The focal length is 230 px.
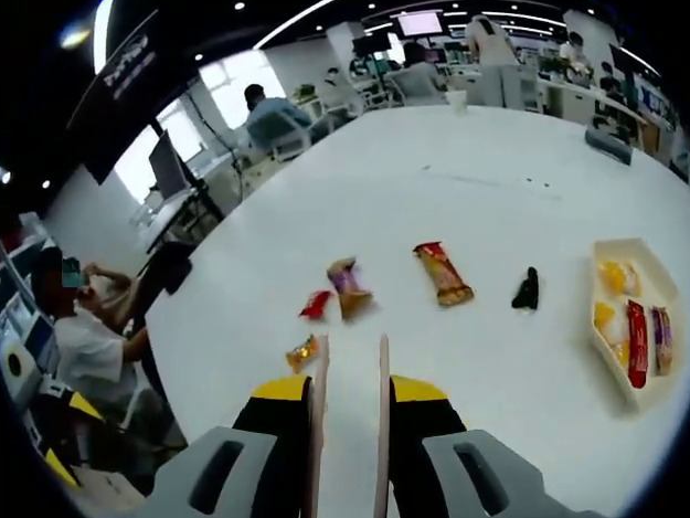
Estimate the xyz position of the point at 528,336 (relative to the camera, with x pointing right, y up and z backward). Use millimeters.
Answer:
(168, -69, -158)

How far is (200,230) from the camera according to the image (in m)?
2.804

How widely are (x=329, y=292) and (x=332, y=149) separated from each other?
544 millimetres

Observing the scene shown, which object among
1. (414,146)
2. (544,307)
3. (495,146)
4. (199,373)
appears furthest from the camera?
(414,146)

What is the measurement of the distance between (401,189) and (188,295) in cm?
46.9

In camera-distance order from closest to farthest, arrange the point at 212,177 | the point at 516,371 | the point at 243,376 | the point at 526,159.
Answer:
the point at 516,371 → the point at 243,376 → the point at 526,159 → the point at 212,177

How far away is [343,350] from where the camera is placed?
0.221 meters

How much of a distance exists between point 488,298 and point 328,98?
3.501 metres

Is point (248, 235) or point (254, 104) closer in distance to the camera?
point (248, 235)

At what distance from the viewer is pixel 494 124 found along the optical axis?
1.591 ft

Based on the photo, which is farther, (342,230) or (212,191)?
(212,191)

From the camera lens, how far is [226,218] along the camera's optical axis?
60.4 centimetres

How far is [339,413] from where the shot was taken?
0.581 ft

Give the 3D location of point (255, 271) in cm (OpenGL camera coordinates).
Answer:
(-14.8, -1.9, -36.8)

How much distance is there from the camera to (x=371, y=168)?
0.477 metres

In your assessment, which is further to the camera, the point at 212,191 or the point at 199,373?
the point at 212,191

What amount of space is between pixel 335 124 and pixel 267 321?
1997 mm

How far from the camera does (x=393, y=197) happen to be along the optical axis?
1.223 ft

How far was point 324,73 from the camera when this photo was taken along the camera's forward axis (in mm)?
4413

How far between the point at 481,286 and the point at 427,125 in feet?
1.893

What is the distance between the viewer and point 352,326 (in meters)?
0.238

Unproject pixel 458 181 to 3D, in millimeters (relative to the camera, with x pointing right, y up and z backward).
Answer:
(190, 132, -345)

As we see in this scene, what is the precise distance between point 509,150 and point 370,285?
42.7 centimetres
